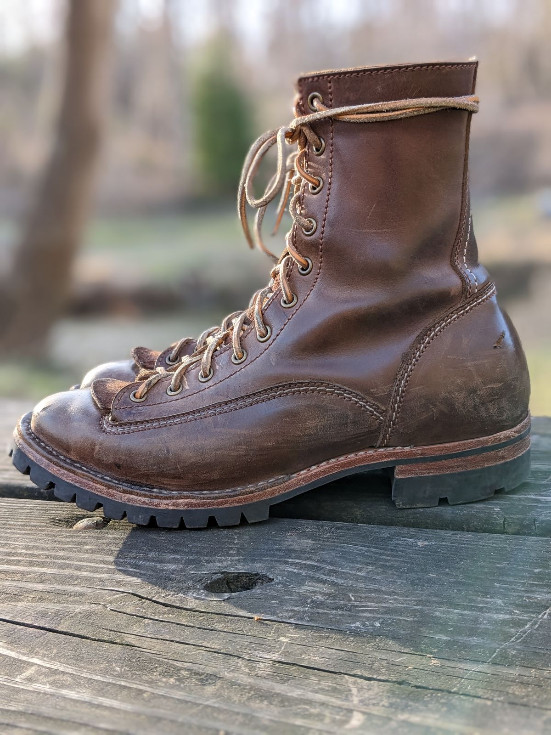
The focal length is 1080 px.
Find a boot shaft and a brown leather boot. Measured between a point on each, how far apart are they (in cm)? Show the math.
Boot shaft: pixel (391, 193), depth ≈ 62.4 cm
Brown leather boot: pixel (325, 334), depth ≈ 64.1 cm
Difference in the image plane ≈ 9.0 cm
Depth difference = 64.1 - 62.4 = 1.7 cm
Straight-line distance = sqrt(difference in the image plane^2 + depth difference^2) = sqrt(9.0^2 + 1.7^2) = 9.2 cm
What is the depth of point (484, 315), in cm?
65.2
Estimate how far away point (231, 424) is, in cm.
64.5
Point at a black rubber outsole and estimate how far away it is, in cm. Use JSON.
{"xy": [259, 510], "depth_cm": 64.2}
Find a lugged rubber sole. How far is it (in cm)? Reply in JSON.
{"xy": [253, 506], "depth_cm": 64.3}
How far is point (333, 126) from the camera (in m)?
0.621
